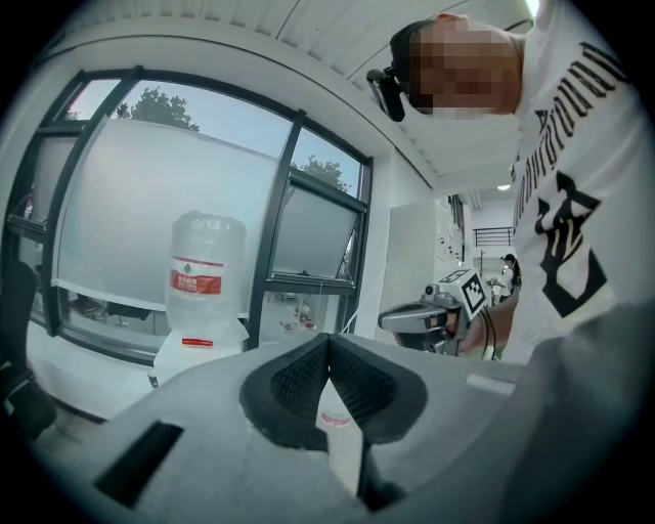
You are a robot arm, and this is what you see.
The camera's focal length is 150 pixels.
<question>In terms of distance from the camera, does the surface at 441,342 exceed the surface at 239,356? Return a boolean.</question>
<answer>true</answer>
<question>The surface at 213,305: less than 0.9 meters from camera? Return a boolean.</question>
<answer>true</answer>
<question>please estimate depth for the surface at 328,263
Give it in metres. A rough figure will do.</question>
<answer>1.5 meters</answer>
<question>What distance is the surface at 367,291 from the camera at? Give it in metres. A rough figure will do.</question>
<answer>1.4 meters</answer>
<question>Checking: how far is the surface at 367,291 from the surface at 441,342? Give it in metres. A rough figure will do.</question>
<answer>1.2 meters</answer>
